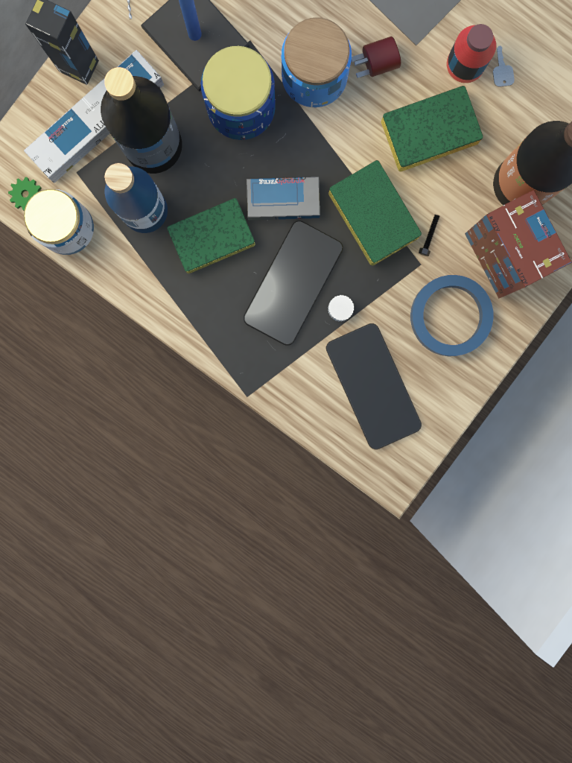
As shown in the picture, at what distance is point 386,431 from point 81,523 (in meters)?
0.819

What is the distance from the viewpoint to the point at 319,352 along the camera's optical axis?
58.17 inches

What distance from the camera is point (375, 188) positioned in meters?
1.441

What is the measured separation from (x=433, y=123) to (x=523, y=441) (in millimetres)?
500

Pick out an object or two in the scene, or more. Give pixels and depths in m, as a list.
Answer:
- bottle (471, 53): 1.384 m

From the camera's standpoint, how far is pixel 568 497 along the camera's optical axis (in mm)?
1270

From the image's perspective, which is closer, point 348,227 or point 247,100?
point 247,100

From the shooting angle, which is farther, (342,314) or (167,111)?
(342,314)

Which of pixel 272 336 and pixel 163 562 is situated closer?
pixel 272 336

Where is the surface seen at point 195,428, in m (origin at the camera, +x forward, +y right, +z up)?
(2.084, -0.166, -0.085)

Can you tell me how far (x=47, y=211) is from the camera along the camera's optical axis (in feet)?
4.510

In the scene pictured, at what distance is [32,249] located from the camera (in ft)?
6.847

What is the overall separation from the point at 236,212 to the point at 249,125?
0.369ft

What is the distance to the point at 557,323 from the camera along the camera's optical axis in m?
2.083

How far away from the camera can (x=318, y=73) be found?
1.366m

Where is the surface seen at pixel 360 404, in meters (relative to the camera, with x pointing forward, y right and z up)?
(1.469, 0.096, -0.029)

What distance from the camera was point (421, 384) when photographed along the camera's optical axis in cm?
147.7

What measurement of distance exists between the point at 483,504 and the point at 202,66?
721 mm
